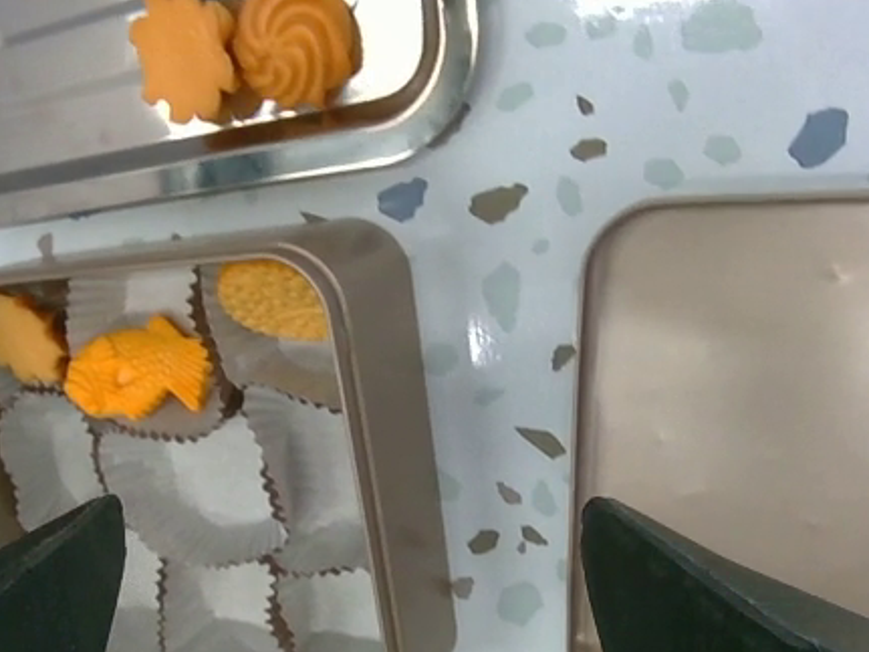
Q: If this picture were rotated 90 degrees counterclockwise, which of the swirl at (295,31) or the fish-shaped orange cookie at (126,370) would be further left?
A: the swirl
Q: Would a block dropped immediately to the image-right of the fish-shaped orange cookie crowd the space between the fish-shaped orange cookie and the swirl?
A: yes
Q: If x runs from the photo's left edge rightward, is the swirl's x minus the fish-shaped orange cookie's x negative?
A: no
